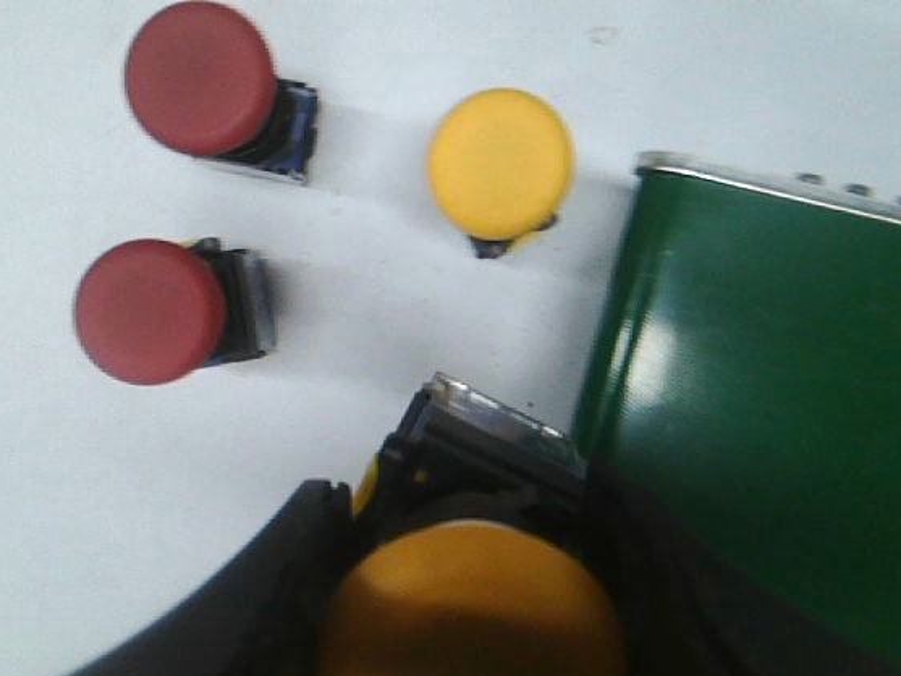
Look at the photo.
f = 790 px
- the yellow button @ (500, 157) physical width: 0.038 m
